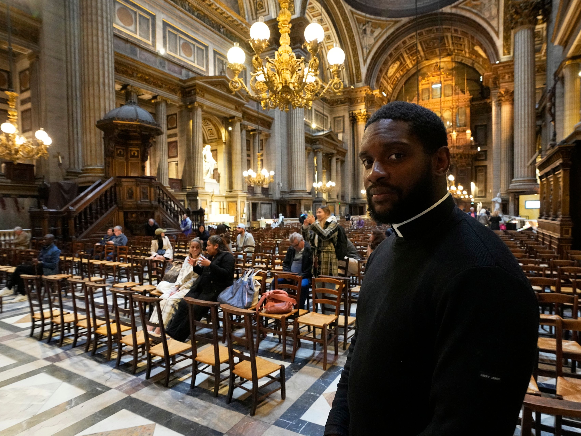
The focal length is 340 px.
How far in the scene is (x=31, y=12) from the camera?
12.2 m

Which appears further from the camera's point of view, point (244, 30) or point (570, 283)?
point (244, 30)

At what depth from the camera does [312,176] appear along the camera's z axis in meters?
29.4

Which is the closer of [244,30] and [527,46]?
[527,46]

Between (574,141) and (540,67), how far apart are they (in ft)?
74.8

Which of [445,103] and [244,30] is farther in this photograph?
[445,103]

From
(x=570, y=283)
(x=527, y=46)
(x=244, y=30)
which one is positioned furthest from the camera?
(x=244, y=30)

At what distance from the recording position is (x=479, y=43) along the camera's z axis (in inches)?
1147

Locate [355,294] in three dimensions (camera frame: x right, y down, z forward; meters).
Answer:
(1.24, 1.48, 6.54)

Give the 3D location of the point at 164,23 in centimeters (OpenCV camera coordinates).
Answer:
(-630, -969, 1679)

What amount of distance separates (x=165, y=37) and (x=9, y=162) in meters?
9.24

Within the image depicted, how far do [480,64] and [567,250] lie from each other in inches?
1352

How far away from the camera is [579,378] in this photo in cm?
304

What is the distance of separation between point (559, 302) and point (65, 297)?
7.92 m

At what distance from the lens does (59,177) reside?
1273 cm

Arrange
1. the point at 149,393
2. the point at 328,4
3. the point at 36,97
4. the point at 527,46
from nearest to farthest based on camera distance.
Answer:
the point at 149,393 → the point at 36,97 → the point at 527,46 → the point at 328,4

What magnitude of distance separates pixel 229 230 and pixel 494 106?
2370cm

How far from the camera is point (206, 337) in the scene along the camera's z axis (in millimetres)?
4779

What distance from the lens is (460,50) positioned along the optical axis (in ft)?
112

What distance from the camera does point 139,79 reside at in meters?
15.6

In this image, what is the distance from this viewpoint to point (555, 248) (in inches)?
330

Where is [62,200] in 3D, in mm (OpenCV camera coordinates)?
(-7919, -620, 11661)

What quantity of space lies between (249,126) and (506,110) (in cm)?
1765
